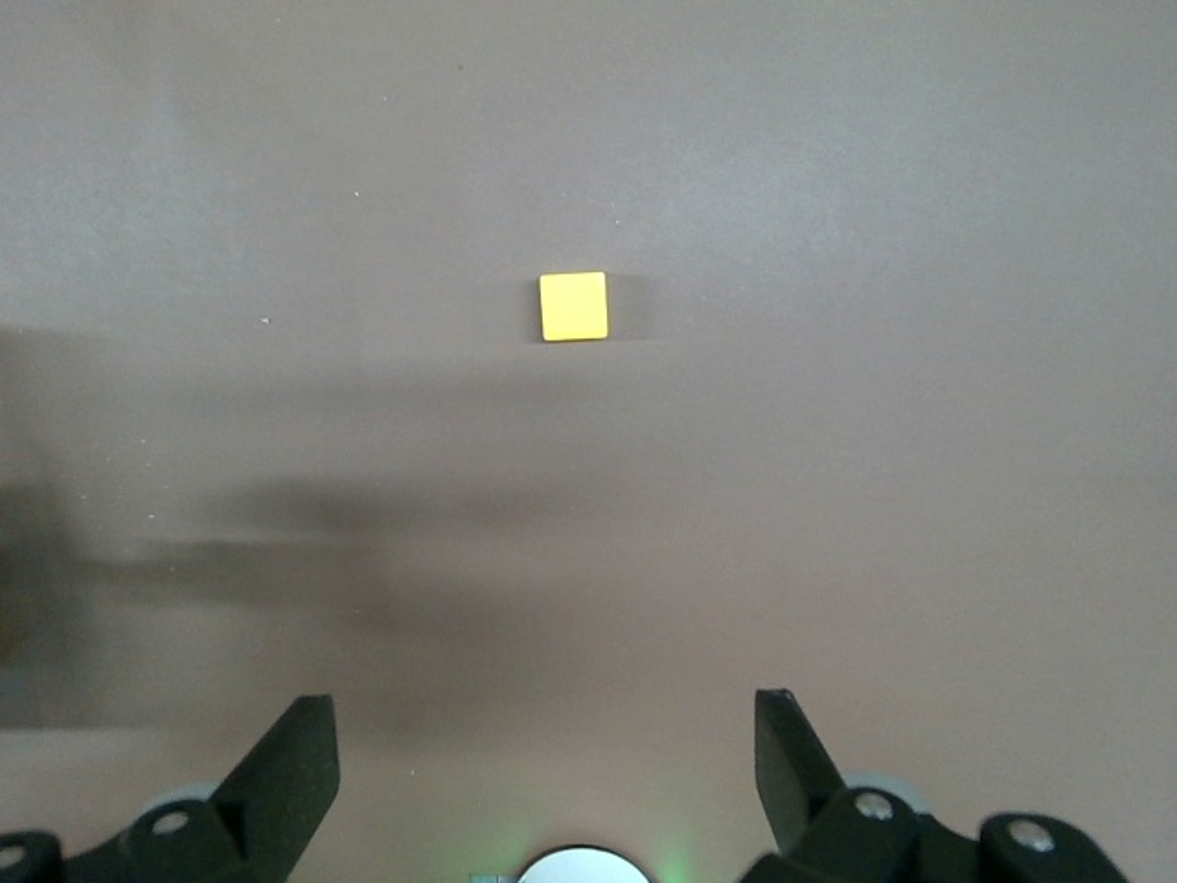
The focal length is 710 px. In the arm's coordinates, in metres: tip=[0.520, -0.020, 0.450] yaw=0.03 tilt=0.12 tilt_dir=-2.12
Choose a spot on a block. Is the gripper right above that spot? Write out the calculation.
Block: pixel (572, 306)
Spot straight below the gripper: (610, 398)
Error right in the picture ~ -0.028 m
Error up in the picture ~ 0.079 m
Picture right, in the arm's axes = (cos(yaw), sin(yaw)) = (cos(0.03), sin(0.03)) = (1.000, 0.030)
Picture up, in the arm's axes = (-sin(yaw), cos(yaw)) = (-0.030, 1.000)
Move = error right * picture right + error up * picture up = -0.028 * (1.000, 0.030) + 0.079 * (-0.030, 1.000) = (-0.030, 0.078) m
Goal = tip + move = (0.520, -0.020) + (-0.030, 0.078) = (0.490, 0.058) m
Length of the move = sqrt((-0.030)**2 + 0.078**2) = 0.084 m
Lined up (within 0.02 m)? 0.084 >= 0.02, so no
